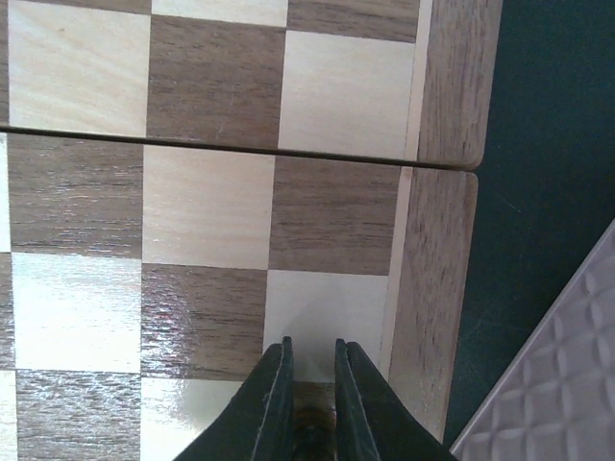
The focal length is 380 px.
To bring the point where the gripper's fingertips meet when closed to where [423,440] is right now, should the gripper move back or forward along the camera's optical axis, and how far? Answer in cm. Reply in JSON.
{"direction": "back", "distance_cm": 4.4}

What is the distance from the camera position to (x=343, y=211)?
93 mm

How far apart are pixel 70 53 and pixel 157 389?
0.272 ft

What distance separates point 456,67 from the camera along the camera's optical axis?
90 millimetres

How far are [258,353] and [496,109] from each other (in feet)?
0.34

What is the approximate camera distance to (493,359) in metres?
0.13

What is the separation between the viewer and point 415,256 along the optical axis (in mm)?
95

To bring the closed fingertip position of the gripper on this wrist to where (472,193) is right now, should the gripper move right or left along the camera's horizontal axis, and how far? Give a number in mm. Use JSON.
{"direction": "right", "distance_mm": 40}

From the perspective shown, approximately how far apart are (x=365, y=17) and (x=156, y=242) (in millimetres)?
73

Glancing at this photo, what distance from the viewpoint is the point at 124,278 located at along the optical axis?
0.09 meters

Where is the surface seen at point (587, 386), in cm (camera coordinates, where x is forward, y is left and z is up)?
(10.2, -7.8, -4.2)

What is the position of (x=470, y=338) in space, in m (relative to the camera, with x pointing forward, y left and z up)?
(0.127, -0.057, -0.036)

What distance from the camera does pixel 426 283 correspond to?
0.317 ft

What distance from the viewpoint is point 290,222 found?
0.09 m

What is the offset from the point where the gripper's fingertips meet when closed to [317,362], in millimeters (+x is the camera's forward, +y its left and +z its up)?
(2, -1, -1)

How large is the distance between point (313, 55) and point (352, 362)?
2.72 inches

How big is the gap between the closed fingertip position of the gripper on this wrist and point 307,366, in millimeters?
3

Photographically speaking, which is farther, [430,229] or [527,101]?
[527,101]

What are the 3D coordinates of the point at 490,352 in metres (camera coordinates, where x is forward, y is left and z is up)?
(0.128, -0.064, -0.042)

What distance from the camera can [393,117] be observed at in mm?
90

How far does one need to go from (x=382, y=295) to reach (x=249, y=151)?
0.05 metres

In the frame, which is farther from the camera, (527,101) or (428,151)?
(527,101)

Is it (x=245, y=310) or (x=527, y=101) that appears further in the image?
(x=527, y=101)

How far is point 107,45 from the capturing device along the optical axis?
0.275 ft
